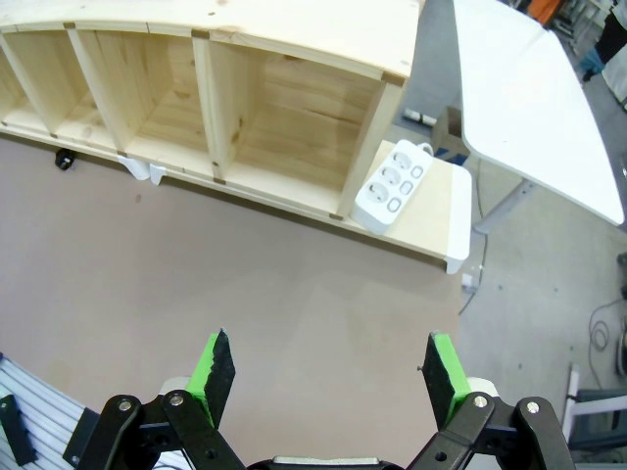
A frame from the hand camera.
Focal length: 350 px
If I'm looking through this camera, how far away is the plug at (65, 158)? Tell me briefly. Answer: Around 0.560 metres.
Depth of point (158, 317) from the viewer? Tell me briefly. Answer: Roughly 0.498 metres.
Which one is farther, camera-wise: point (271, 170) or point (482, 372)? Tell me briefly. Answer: Point (482, 372) is deeper.
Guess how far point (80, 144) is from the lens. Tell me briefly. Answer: That's 0.532 metres.
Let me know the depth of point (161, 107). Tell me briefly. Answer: I'd estimate 0.575 metres.
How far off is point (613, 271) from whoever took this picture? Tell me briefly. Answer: 1.861 metres from the camera.
